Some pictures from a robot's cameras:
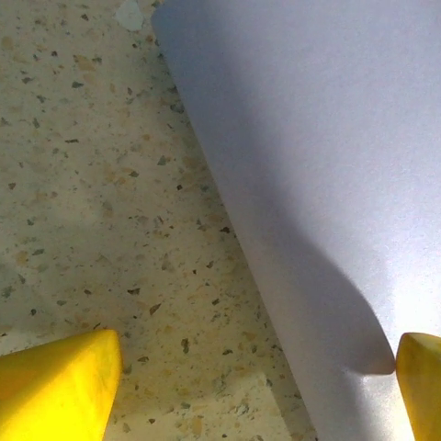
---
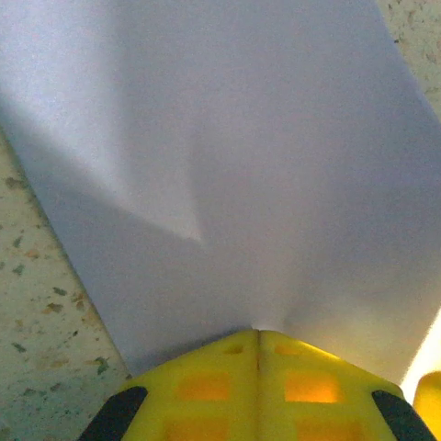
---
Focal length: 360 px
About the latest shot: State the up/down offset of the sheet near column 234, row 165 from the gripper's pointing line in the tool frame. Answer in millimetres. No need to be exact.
Up by 46 millimetres.
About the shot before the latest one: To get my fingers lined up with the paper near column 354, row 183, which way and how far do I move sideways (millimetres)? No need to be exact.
Right by 24 millimetres.
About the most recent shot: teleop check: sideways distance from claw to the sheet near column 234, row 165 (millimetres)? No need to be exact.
Left by 6 millimetres.
